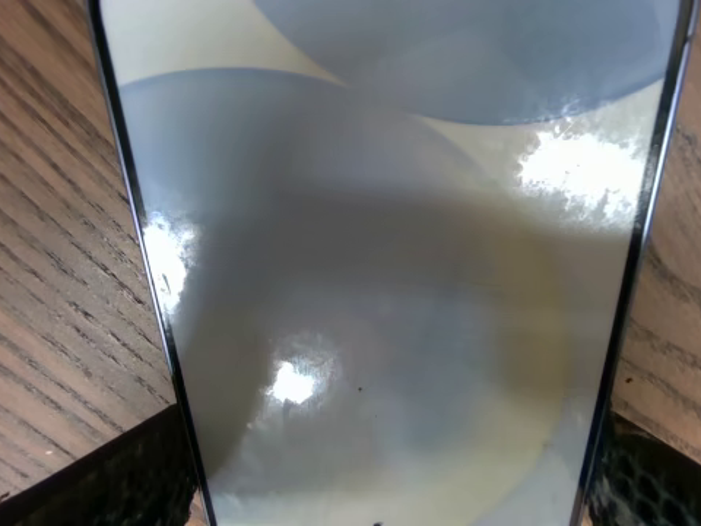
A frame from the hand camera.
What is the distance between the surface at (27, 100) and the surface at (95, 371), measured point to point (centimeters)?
About 5.0cm apart.
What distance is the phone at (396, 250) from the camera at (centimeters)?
Somewhere near 7.0cm.
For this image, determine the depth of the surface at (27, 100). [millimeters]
The depth is 76mm.
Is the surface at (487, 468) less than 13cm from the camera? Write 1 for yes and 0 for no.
1
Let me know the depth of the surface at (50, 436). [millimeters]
It's roughly 105mm from the lens.
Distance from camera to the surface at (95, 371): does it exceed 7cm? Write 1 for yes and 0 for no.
1
